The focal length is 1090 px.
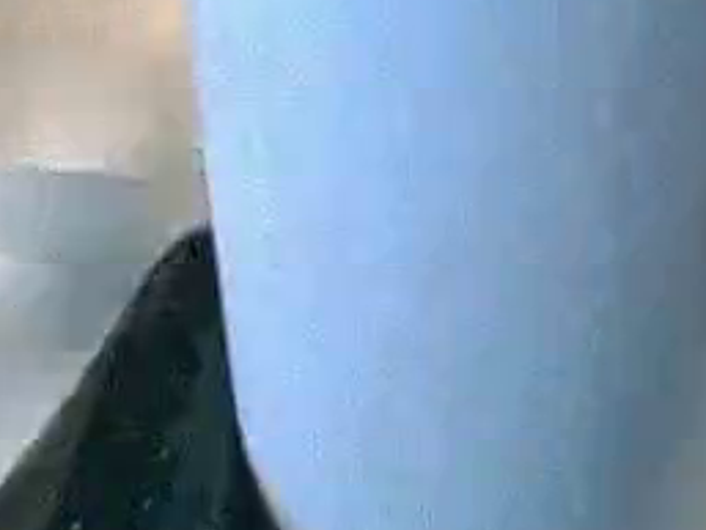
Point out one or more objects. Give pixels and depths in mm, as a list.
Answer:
- white tube leg [550,64]: 49 mm

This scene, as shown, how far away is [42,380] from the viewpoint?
292 mm

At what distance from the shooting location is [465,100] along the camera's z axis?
5.0cm

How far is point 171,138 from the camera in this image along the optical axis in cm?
34.8

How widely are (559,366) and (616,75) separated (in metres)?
0.017

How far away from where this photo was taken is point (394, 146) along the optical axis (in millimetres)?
53

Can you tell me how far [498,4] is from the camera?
0.047 meters

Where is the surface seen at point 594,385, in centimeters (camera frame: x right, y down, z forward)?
(1.3, 0.7, 5.8)

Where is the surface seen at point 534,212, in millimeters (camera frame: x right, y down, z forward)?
(9, -3, 53)

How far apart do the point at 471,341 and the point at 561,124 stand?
13 millimetres

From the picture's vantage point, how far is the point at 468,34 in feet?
0.159

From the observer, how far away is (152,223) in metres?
0.325

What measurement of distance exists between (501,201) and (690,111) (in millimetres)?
10

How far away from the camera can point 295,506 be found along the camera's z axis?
7.0 cm
